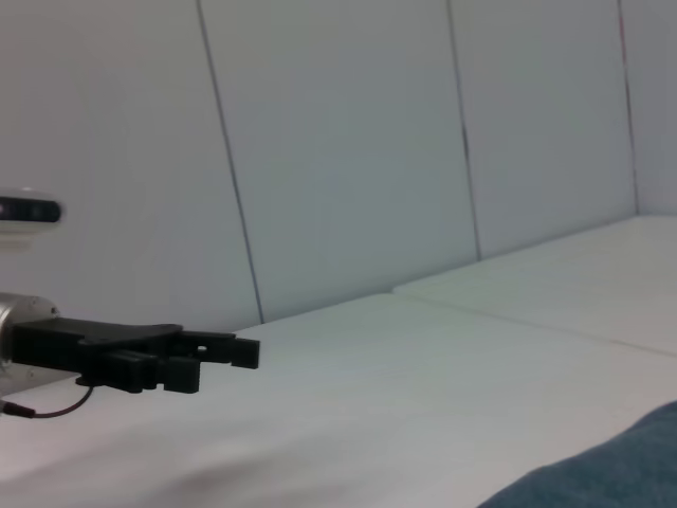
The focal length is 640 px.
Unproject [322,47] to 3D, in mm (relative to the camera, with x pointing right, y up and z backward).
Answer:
(-32, 292, -900)

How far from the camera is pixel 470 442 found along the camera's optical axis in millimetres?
470

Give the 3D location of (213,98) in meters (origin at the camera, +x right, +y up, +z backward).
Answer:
(-0.172, 0.205, -0.840)

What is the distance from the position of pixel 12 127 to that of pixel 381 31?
0.51 meters

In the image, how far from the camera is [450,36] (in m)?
0.99

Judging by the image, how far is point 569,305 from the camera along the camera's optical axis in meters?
0.77

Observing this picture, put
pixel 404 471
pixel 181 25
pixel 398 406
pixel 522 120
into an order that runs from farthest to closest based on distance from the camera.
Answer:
pixel 522 120 → pixel 181 25 → pixel 398 406 → pixel 404 471

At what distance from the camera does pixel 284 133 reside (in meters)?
0.89

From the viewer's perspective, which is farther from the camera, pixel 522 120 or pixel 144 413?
pixel 522 120

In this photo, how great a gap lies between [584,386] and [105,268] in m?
0.58

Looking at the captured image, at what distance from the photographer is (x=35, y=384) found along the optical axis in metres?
0.78

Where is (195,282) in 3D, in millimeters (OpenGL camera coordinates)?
(-201, -35, -861)

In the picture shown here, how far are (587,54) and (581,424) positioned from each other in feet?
2.77

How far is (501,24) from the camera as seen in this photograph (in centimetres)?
103.5

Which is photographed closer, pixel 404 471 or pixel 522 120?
pixel 404 471

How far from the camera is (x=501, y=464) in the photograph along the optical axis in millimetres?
434

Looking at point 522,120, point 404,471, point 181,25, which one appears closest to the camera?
point 404,471

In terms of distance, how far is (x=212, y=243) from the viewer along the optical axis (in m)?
0.86

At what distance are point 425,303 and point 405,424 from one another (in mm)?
380

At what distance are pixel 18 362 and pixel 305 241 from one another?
53.3cm

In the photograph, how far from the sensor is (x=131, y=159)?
80.6 cm

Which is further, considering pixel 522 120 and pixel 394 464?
pixel 522 120

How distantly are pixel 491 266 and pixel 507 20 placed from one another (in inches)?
15.58
